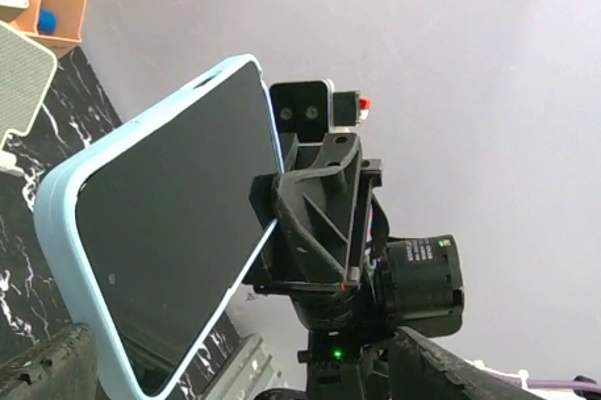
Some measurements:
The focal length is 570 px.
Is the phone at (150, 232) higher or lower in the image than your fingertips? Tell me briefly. The phone at (150, 232) is higher in the image.
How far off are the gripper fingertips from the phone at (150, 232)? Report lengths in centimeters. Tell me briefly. From the fingertips, the distance to the phone at (150, 232) comes to 4.2 centimetres.
